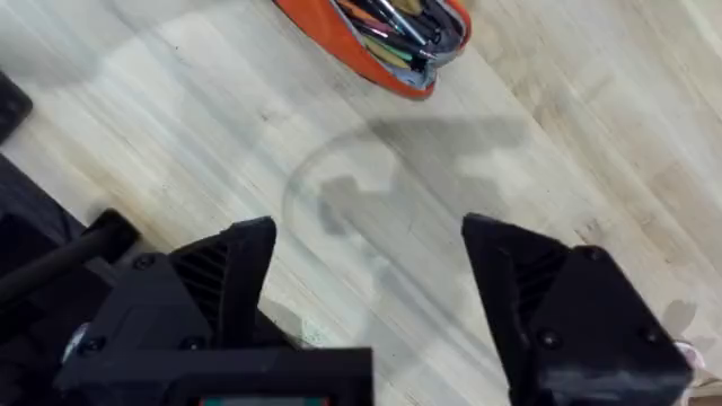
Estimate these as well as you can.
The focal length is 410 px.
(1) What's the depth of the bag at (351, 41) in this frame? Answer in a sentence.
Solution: The bag at (351, 41) lies at roughly 34.7 centimeters from the camera.
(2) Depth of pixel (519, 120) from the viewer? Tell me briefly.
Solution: Measured from the camera, pixel (519, 120) is 44.6 centimeters away.
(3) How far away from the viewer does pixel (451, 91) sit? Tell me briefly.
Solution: Along the camera's viewing axis, pixel (451, 91) is 44.0 centimeters out.
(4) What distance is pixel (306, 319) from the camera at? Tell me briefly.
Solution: The depth at pixel (306, 319) is 49.8 centimeters.
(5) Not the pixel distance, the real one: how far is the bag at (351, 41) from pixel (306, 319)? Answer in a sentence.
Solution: A string stretched from the bag at (351, 41) to pixel (306, 319) would measure 32.4 centimeters.
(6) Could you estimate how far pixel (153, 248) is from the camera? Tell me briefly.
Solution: The range from the camera to pixel (153, 248) is 48.1 centimeters.
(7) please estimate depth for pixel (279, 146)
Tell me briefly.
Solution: The depth of pixel (279, 146) is 45.3 centimeters.
